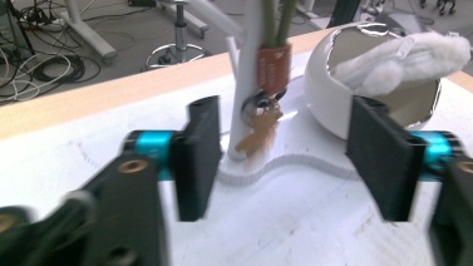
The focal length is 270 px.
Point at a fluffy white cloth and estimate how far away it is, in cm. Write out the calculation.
Location: (420, 57)
Edge pixels: (340, 81), (469, 43)
Size in pixels = sqrt((469 - 340)**2 + (81 - 43)**2) = 134 px
Real size ~ 10.9 cm
Distance from the camera = focal length * real size / size in pixels = 270 * 10.9 / 134 = 22.0 cm
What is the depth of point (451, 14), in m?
2.831
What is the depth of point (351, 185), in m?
0.273
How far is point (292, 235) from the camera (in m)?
0.225
